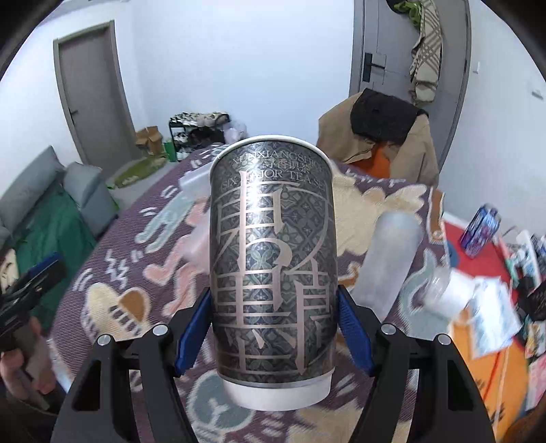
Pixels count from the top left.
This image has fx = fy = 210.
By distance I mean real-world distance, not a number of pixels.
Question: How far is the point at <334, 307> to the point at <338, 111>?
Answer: Approximately 38.8 inches

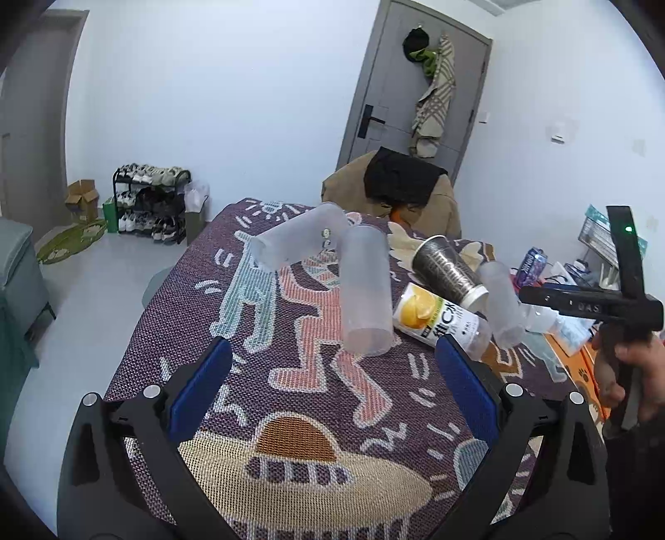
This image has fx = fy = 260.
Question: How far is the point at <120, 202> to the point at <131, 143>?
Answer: Approximately 18.9 inches

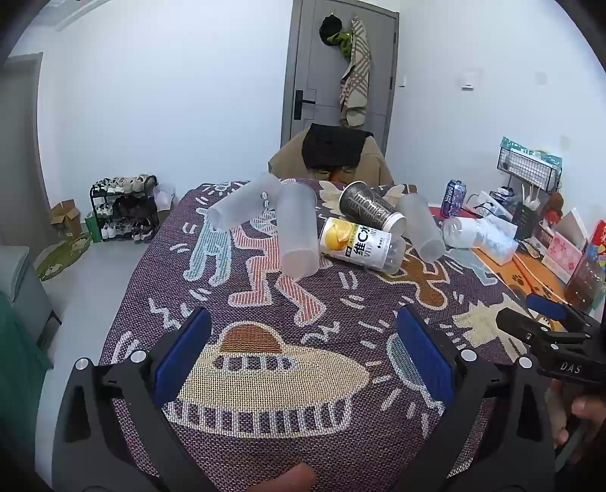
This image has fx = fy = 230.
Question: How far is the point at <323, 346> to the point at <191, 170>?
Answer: Approximately 71.5 inches

